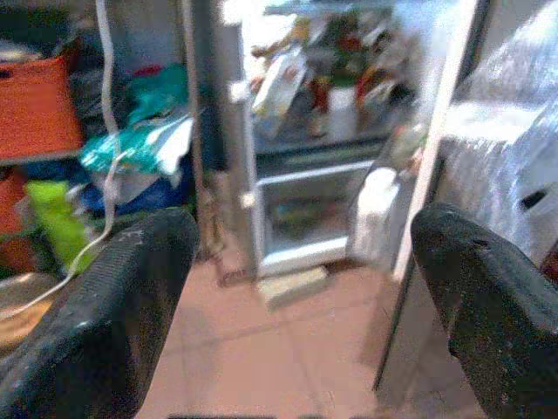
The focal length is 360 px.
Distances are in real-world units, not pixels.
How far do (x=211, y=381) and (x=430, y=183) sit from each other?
68.6 centimetres

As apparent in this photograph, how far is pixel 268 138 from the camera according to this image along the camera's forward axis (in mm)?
902

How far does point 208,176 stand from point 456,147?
2.578 ft

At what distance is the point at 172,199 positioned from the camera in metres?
0.963

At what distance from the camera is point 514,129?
12.88 inches

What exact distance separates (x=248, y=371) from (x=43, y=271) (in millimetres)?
614

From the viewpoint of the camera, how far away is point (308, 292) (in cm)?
100.0

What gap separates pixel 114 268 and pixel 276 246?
0.917m

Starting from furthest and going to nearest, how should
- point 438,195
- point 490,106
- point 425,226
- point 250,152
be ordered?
point 250,152
point 438,195
point 490,106
point 425,226

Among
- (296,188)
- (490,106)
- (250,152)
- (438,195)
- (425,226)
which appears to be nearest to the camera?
(425,226)

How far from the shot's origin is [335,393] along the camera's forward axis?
80.4 cm

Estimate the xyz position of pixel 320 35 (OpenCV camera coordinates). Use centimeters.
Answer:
(9.9, -46.2, 94.7)

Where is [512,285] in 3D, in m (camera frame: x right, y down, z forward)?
(0.040, 0.014, 0.062)

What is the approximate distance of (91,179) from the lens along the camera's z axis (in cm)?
88.4

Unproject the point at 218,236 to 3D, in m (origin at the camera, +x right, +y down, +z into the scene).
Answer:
(-0.194, 0.085, 1.056)

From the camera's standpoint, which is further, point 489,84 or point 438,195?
point 438,195

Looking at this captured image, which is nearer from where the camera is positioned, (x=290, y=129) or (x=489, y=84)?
(x=489, y=84)

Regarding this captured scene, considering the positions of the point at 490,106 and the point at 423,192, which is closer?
the point at 490,106

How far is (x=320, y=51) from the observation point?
35.75 inches

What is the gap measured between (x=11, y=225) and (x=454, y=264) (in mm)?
1049

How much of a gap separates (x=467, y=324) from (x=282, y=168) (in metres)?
0.823

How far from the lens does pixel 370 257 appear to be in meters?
0.583

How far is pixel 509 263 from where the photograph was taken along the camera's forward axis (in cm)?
6.6
